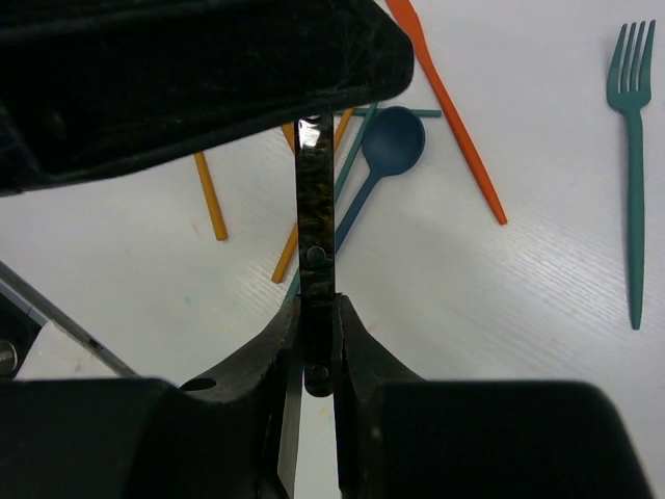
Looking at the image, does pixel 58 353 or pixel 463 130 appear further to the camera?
pixel 58 353

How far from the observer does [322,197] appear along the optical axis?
0.422 feet

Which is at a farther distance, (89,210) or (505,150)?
(89,210)

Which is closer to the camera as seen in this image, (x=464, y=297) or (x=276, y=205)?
(x=464, y=297)

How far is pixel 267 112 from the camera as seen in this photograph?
3.33 inches

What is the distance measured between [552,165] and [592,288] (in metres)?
0.08

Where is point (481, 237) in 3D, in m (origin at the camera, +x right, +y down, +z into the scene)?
(0.095, -0.010, 0.265)

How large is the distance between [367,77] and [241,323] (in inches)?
9.62

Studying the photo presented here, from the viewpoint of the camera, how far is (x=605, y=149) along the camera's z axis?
24.8 centimetres

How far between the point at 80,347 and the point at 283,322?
30.1cm

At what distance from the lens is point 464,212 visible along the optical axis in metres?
0.27

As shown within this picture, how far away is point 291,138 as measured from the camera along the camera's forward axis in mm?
287

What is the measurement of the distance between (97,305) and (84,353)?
0.04 metres

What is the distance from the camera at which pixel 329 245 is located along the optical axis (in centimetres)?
13.3

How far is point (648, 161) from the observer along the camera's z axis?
0.796 feet

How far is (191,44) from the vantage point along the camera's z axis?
0.07 m

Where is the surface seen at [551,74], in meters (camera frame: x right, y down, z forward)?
(0.136, -0.112, 0.256)
